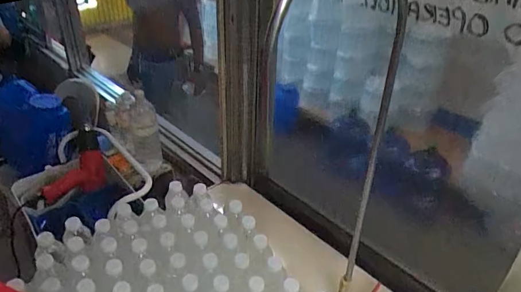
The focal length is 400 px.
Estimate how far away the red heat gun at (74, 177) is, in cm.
129.9
